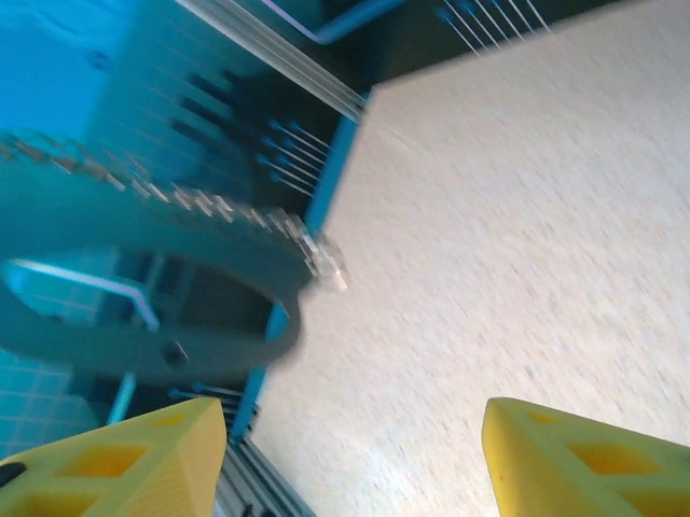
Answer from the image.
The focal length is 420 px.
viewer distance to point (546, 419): 7.7 cm
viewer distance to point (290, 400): 69.9 cm
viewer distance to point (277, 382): 74.7 cm
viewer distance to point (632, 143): 40.9 cm
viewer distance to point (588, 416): 36.1 cm
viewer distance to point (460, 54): 64.2 cm
